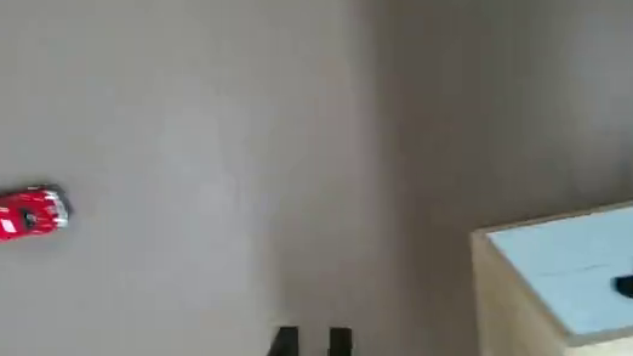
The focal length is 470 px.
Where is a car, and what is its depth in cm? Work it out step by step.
Position in the image: (9, 215)
Opposite edges: (5, 191), (13, 239)
Span in pixels = sqrt((13 - 5)**2 + (239 - 191)**2) = 49 px
True span ~ 4.9 cm
Distance from the camera = focal length * true span / span in pixels = 470 * 4.9 / 49 = 47.0 cm
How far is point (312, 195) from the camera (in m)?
0.482
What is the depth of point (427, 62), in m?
0.444
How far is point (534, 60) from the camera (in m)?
0.446
